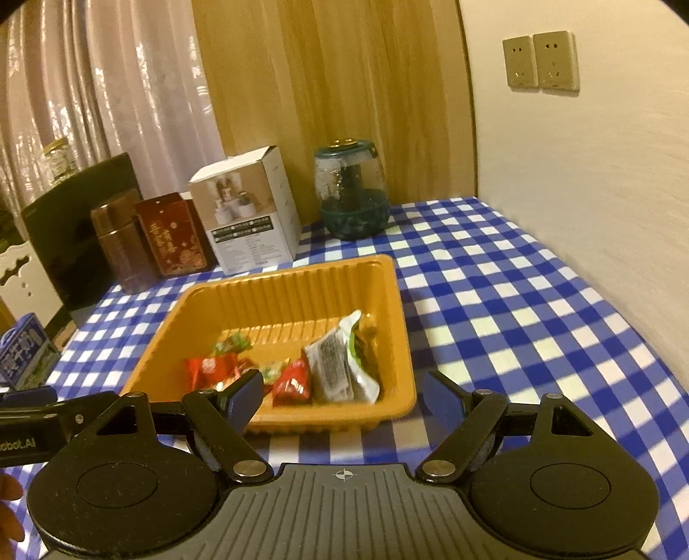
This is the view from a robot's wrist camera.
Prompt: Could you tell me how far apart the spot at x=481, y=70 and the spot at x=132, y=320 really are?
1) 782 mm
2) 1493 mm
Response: 1

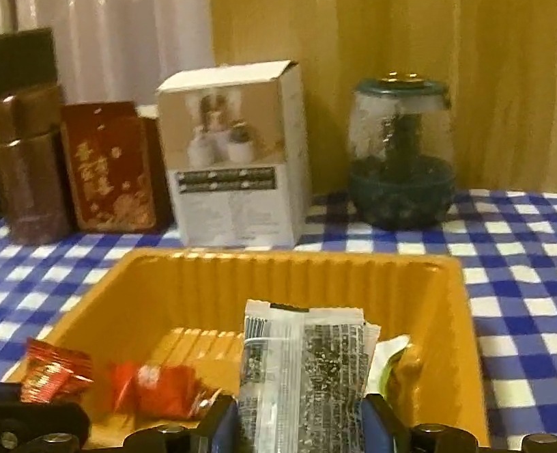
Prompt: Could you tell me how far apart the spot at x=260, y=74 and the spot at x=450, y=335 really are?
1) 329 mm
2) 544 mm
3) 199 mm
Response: 1

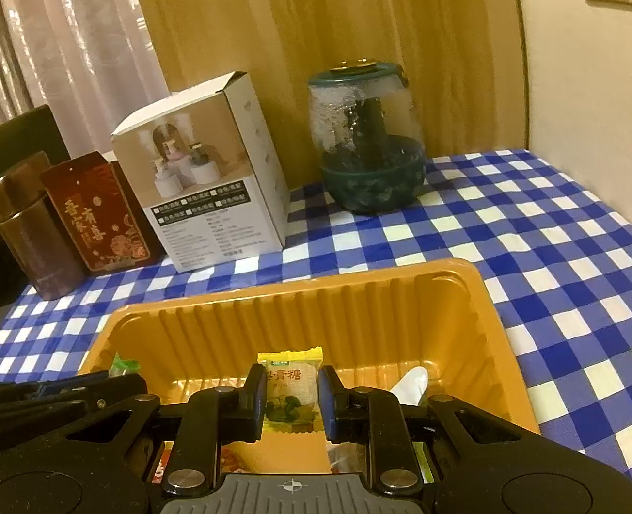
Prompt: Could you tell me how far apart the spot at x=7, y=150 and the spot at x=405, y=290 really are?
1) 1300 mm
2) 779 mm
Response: 2

